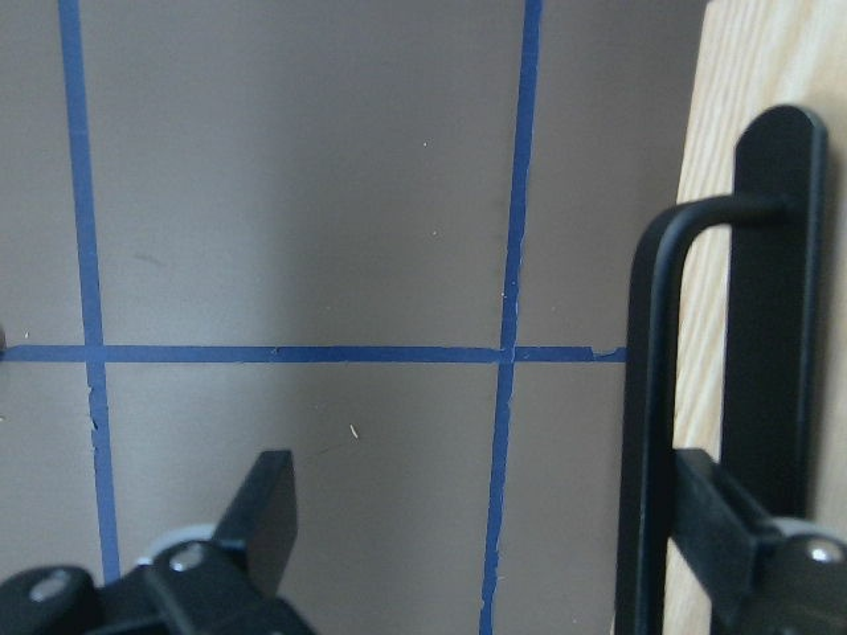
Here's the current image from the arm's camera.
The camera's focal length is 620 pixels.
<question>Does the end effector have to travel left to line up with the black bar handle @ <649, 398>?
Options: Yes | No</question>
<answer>No</answer>
